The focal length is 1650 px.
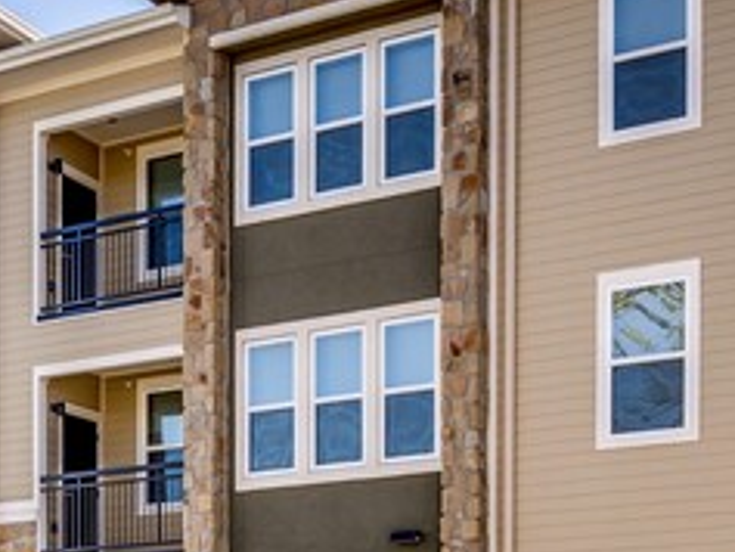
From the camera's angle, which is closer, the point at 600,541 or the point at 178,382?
the point at 600,541

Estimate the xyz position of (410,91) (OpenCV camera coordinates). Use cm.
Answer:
(45, -196, 1765)

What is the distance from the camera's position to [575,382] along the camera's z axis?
1627 centimetres

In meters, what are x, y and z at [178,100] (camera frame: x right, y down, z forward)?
(-2.31, -2.14, 20.01)

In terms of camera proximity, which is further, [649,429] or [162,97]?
[162,97]

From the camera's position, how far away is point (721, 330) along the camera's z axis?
51.4 feet

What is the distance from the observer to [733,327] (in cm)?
1561

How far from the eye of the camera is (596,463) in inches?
633

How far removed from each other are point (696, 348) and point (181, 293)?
6542mm

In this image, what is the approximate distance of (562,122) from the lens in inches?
655

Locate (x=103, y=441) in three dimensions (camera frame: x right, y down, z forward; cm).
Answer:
(-346, 218, 2154)

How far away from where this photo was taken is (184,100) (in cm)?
1881

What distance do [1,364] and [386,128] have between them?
20.5 feet

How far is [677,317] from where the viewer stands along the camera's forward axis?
52.2 ft

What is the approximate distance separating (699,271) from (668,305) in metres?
0.45

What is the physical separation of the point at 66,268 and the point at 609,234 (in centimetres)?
763

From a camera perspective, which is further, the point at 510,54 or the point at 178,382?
the point at 178,382

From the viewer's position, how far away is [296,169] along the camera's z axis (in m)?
18.3

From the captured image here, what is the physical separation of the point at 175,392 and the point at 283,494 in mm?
3755

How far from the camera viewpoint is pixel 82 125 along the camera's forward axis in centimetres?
2065

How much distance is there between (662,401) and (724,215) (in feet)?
6.03
